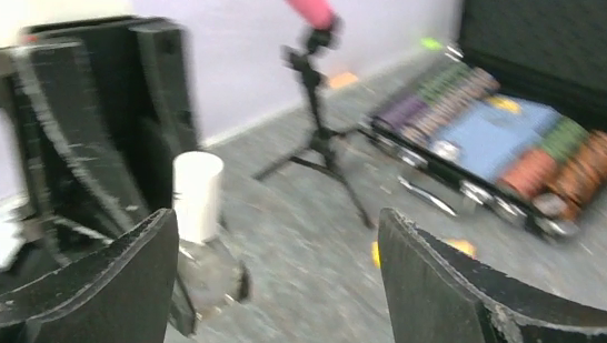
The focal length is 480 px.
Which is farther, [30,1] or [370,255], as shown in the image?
[370,255]

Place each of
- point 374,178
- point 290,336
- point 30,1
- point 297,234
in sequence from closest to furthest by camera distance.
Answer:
point 30,1
point 290,336
point 297,234
point 374,178

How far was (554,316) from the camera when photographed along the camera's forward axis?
6.8cm

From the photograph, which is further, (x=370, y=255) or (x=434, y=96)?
(x=434, y=96)

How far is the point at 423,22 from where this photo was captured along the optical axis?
893mm

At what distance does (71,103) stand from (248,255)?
44.8cm

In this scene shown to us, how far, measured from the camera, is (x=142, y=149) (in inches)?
8.72

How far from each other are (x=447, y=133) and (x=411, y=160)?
6.8cm

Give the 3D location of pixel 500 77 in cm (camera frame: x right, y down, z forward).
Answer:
(28.6, -13.7, 70.5)

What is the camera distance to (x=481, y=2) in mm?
692

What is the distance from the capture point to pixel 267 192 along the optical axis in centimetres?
67.7

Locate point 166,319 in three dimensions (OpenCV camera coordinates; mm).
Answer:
(-37, 40, 128)

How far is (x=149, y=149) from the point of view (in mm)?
216

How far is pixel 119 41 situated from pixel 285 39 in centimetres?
62.8

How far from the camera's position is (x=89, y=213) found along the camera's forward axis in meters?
0.200

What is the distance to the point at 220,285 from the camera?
18.6cm

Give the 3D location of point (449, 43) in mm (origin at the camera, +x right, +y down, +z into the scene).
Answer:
(278, -244, 922)

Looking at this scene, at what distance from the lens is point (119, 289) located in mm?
92

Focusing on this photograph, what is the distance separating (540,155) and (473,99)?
0.461 ft

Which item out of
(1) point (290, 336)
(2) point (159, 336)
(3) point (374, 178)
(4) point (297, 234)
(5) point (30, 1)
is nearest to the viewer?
(2) point (159, 336)

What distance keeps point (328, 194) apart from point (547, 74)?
0.344 m

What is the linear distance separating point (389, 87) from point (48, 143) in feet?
2.195

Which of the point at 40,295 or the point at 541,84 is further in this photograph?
the point at 541,84
